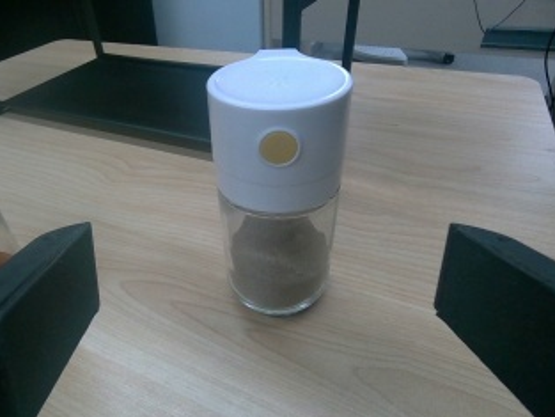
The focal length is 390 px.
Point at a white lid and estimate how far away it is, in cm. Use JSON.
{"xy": [281, 93], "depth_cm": 14.4}
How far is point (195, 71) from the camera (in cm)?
53.7
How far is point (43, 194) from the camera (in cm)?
33.7
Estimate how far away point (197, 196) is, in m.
0.319
